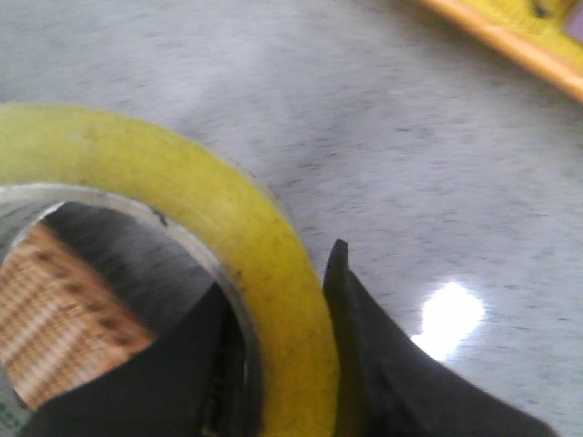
Let me know the depth of the spot at 404,405. -> 6.5 cm
Please estimate how far the spot at 401,101 lies from the spot at 161,182. -> 20.3 cm
I'd like to know the distance between the spot at 31,305 and the spot at 380,421. -> 25.2 cm
Distance from camera: which is greater, the spot at 380,421 or the spot at 401,101? -> the spot at 401,101
From the camera, how far is the spot at 557,60? -> 18.9 cm
I want to know how far the spot at 404,405 is from the spot at 557,60. -> 17.9 cm
Given the spot at 161,182 and the spot at 563,343, return the one closer to the camera. -> the spot at 161,182
